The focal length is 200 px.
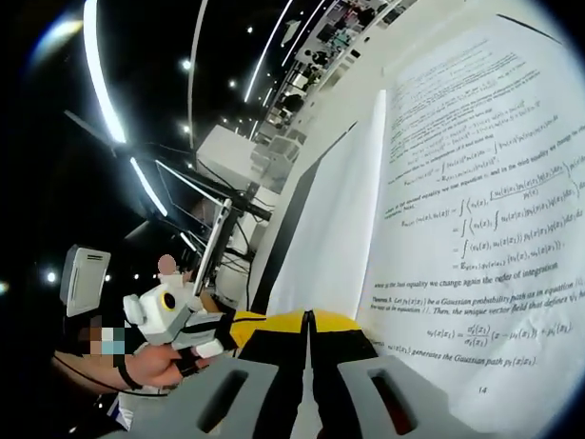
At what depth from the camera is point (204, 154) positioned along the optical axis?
417.7cm

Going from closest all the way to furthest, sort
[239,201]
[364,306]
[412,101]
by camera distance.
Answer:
[364,306] < [412,101] < [239,201]

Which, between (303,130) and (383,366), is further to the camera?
(303,130)

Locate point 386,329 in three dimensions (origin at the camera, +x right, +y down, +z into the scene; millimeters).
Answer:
(49, 59, 86)

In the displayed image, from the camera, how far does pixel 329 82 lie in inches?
86.19

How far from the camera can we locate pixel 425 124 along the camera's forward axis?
0.123 metres

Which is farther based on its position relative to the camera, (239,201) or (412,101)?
(239,201)

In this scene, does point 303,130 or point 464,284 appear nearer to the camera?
point 464,284

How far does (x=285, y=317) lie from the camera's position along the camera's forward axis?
0.318ft

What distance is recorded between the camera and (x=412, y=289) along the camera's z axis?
87 millimetres

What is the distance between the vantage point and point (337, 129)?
41.6 centimetres

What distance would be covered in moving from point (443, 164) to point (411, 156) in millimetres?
37

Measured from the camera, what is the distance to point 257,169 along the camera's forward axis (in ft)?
14.082

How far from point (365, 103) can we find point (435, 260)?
0.347 meters

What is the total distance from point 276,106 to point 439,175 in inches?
208.70

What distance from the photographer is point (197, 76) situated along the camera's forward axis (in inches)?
109.74

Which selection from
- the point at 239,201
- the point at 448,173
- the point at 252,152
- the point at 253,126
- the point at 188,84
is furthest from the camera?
the point at 253,126

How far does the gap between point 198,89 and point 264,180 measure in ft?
8.212

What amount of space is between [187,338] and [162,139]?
408.5 cm

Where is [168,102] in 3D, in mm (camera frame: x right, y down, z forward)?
(-2159, -2014, 2540)

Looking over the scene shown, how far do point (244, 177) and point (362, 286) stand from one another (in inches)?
171.82

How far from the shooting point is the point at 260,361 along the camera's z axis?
61 millimetres

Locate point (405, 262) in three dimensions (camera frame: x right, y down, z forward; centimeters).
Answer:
(6.5, 2.5, 10.1)
